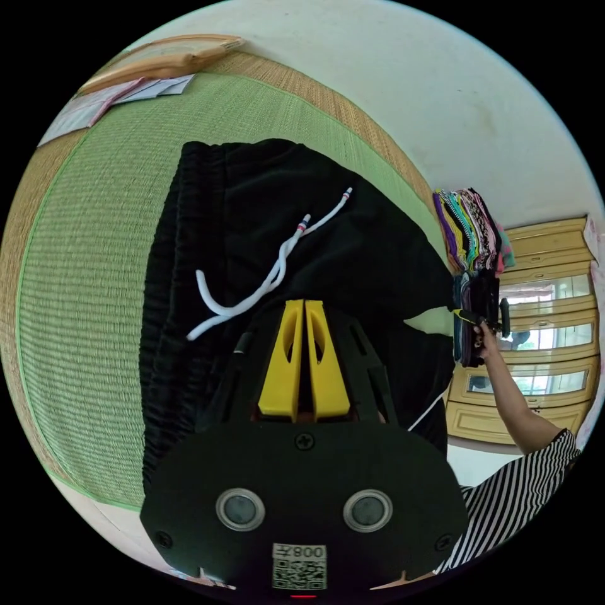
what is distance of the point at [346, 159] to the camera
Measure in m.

0.296m or so.

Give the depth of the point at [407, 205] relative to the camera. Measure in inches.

Looks like 18.5in.

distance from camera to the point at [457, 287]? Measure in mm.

Its depth is about 744mm.

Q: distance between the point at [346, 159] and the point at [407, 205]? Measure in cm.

Somewhere around 30.5cm.

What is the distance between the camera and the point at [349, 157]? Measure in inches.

It's about 12.0in away.

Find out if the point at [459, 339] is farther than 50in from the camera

no

